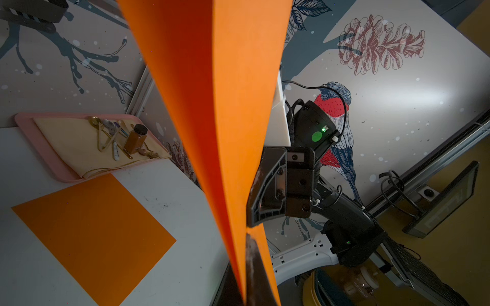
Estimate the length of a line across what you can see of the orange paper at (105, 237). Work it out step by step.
Actual size: about 29.3 cm
Edge pixels: (62, 189), (142, 278)
Size in the image = sqrt((142 - 62)^2 + (278 - 189)^2) = 120 px
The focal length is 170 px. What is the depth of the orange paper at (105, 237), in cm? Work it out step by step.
Distance from the camera = focal length * actual size / size in the image = 170 * 29.3 / 120 = 41.5 cm
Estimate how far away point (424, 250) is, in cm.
66.3
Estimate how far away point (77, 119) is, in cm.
60.2
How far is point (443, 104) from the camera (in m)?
0.531
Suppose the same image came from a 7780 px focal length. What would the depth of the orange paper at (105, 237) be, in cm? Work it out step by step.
Distance from the camera = focal length * actual size / size in the image = 7780 * 29.3 / 120 = 1899.6 cm
